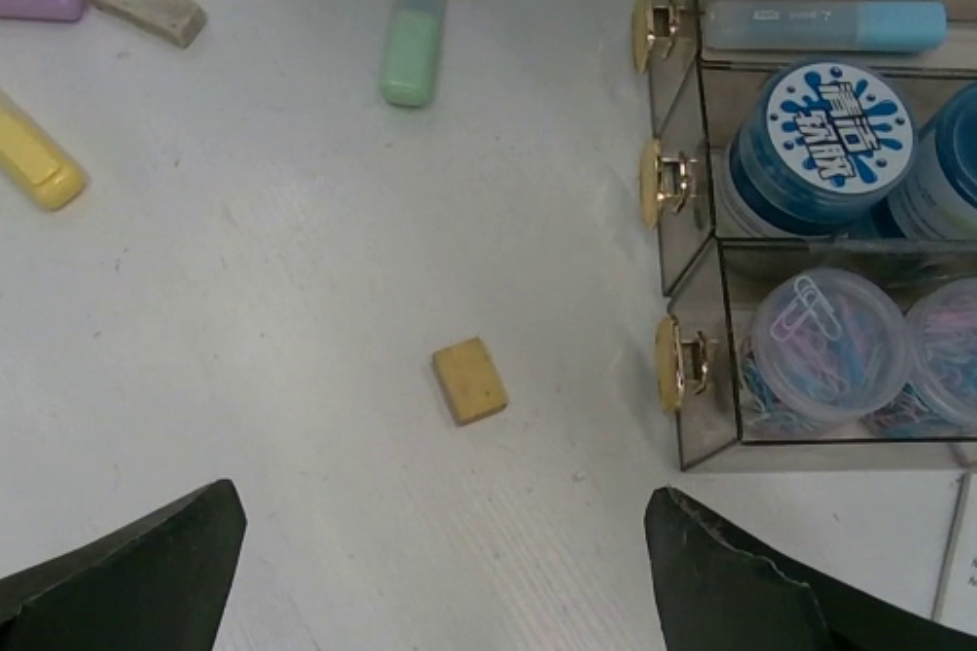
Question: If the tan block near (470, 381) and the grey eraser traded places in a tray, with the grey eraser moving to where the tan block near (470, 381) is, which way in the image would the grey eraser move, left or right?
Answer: Right.

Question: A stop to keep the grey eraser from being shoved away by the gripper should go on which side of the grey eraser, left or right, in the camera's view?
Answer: Left.

